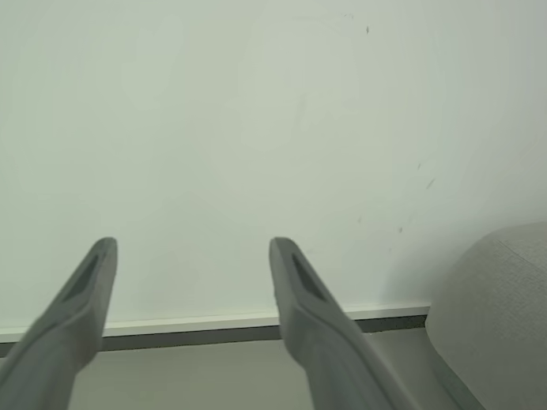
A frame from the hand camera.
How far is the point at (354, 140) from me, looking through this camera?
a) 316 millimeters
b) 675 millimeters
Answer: b)
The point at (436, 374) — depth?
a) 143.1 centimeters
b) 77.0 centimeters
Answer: b)
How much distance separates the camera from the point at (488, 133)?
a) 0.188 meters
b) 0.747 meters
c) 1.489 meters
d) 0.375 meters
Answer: b)
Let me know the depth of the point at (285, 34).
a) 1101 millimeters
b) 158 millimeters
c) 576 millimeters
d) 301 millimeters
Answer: c)
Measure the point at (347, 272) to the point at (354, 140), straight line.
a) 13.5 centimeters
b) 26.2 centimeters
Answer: b)
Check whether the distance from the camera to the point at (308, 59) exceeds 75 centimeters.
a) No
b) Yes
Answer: a)
